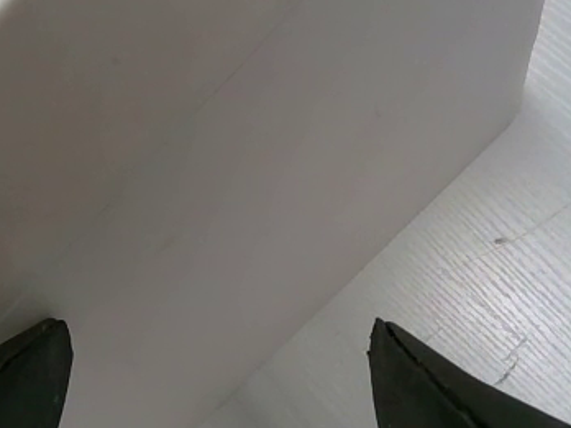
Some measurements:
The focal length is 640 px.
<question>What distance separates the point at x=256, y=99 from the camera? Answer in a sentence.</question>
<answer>In this image, the depth of the point at x=256, y=99 is roughly 14.9 centimetres.</answer>
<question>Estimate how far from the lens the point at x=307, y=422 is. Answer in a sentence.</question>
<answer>The range from the camera to the point at x=307, y=422 is 32.9 centimetres.</answer>
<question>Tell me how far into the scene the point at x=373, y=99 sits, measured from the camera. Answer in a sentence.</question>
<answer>The z-distance from the camera to the point at x=373, y=99 is 19.5 centimetres.</answer>
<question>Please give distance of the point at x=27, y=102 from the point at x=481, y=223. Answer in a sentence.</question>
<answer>In the real scene, the point at x=27, y=102 and the point at x=481, y=223 are separated by 26.9 centimetres, point to point.</answer>
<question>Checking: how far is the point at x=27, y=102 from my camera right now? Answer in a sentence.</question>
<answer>The scene depth at the point at x=27, y=102 is 10.1 centimetres.</answer>
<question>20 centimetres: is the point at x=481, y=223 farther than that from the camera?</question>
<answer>yes</answer>
